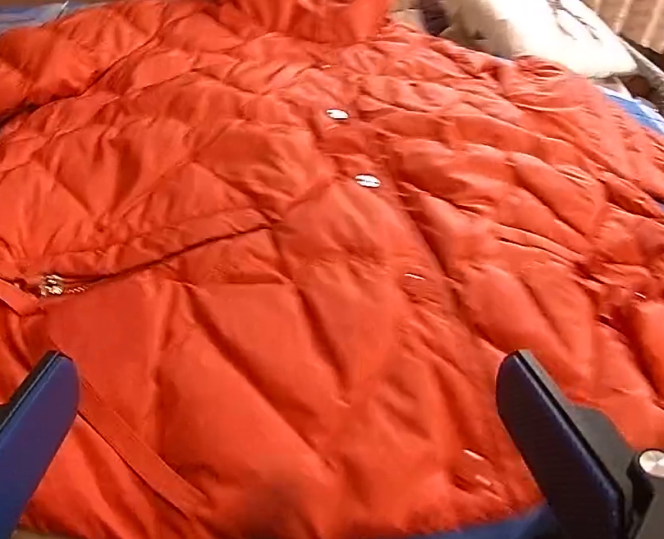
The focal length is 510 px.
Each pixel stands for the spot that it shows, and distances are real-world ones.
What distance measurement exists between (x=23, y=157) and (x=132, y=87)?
0.117 metres

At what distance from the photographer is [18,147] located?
259mm

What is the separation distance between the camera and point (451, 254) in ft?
0.920

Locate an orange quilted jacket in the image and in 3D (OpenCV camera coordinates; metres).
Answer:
(286,226), at (-0.024, -0.023, 0.269)

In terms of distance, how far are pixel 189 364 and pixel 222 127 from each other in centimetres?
18.0

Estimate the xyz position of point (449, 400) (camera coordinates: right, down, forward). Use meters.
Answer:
(0.052, 0.058, 0.213)

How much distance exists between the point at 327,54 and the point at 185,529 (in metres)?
0.446

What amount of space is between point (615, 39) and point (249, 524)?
1.334 meters

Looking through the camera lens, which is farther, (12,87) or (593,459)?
(12,87)

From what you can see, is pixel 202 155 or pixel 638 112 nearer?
pixel 202 155

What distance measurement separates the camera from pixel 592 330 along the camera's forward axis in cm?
26.0

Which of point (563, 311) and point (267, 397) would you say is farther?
point (563, 311)

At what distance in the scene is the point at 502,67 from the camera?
0.516 meters

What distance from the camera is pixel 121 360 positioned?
0.601 feet

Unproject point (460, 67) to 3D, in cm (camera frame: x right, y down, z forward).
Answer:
(14.5, -21.7, 51.4)

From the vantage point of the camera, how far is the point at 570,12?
0.984m

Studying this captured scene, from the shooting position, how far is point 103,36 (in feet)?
1.227

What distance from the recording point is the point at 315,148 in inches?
13.54
